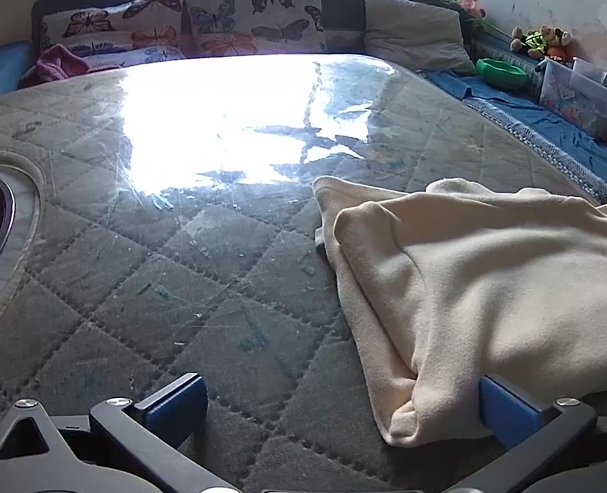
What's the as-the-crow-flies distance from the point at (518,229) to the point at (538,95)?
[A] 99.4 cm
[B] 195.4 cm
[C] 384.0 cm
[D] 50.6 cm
[B] 195.4 cm

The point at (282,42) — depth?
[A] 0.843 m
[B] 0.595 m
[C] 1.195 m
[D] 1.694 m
[D] 1.694 m

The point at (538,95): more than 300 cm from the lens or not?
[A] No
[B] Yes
[A] No

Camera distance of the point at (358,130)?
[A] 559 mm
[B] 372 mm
[B] 372 mm

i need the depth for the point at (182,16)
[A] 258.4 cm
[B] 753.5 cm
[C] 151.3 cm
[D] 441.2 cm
[C] 151.3 cm

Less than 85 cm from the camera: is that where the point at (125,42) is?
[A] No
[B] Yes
[A] No

